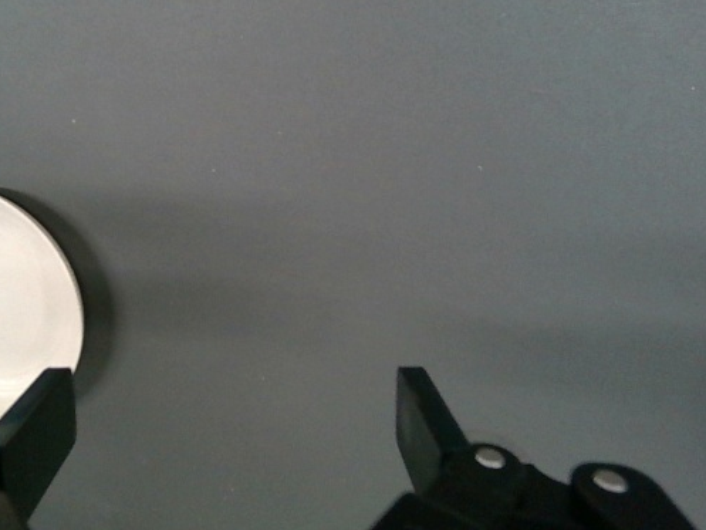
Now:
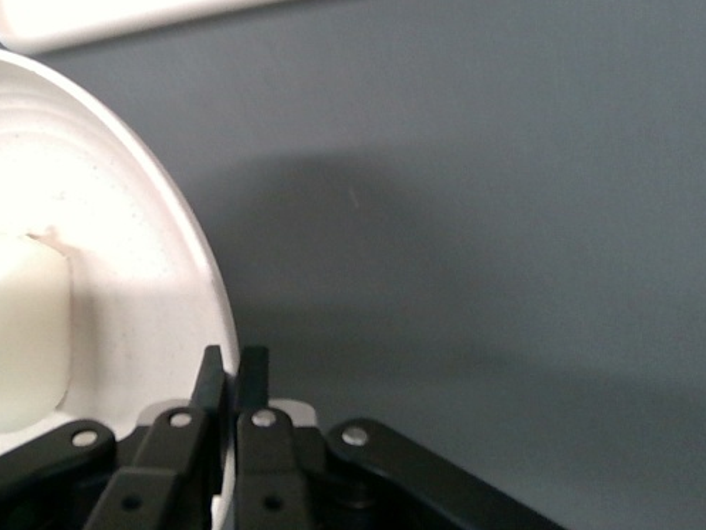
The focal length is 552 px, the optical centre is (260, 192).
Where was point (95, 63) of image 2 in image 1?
out of view
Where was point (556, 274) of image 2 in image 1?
[195, 188]
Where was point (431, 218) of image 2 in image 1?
[123, 141]
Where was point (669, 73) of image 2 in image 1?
[268, 66]
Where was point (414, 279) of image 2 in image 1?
[111, 182]
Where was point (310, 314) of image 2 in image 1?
[43, 200]
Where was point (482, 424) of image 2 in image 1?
[147, 279]
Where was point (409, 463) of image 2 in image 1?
on the gripper
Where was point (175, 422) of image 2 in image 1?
on the gripper
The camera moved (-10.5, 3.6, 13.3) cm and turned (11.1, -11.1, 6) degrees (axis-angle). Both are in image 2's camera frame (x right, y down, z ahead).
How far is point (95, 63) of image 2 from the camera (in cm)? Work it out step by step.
Match in image 1: out of view, so can't triangulate
Depth ≈ 33.8 cm
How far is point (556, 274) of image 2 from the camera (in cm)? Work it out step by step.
Match in image 1: (195, 188)
Lens distortion: small
Corrected for the turn = (195, 188) rotated by (-11.1, 11.1, -6) degrees = (308, 297)
Shift in x = 308 - 556 = -248 px
Pixels from centre = 308 - 260 = 48 px
Depth = (focal length · move right - pixels from centre · move ahead) / shift = (552 · (-10.5) - 48 · 13.3) / (-248) = (-5796 - 638.4) / (-248) = -6434.4 / (-248) = 25.9 cm
